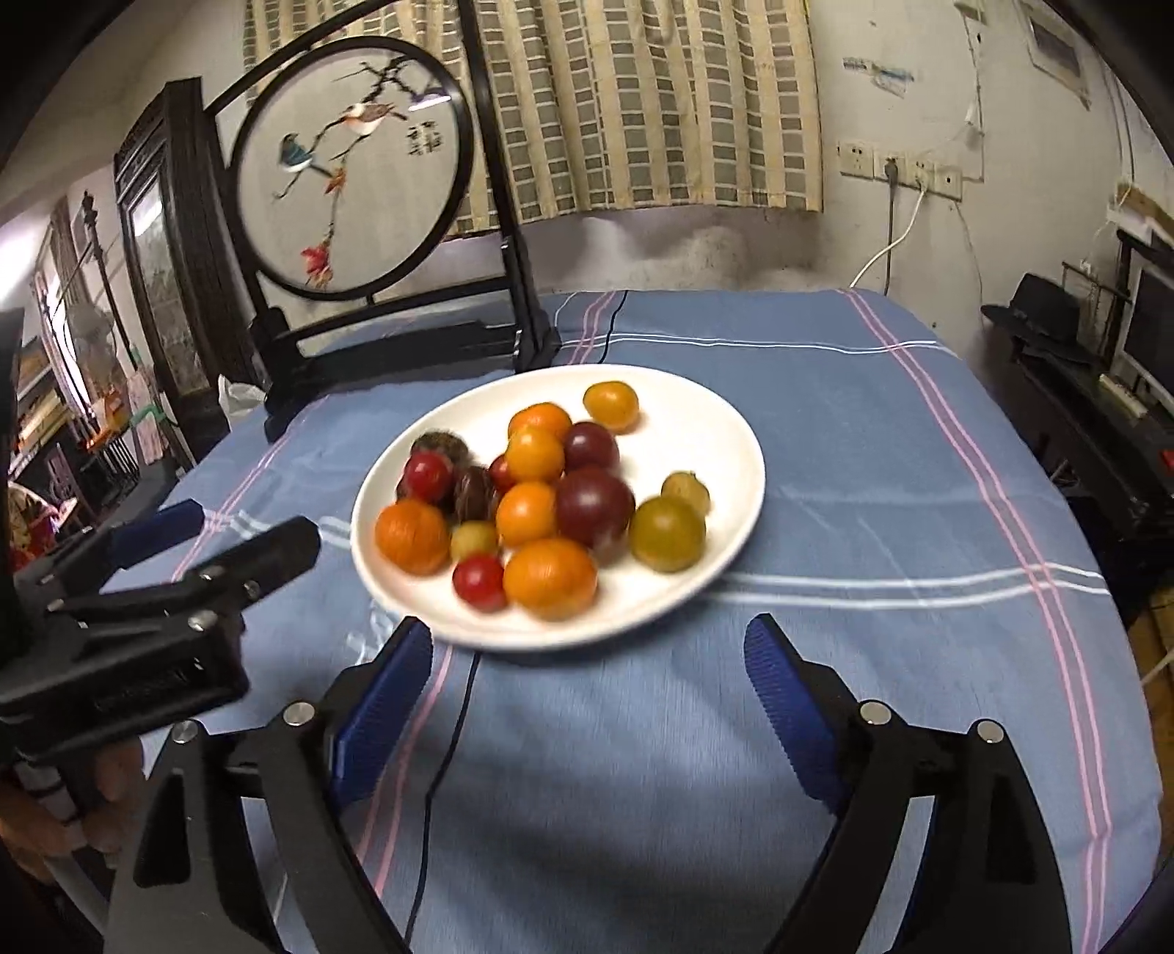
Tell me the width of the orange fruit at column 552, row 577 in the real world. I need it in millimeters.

43

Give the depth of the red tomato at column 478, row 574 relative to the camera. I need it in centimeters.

21.3

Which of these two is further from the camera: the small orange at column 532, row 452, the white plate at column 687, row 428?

white plate

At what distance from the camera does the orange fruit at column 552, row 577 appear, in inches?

7.8

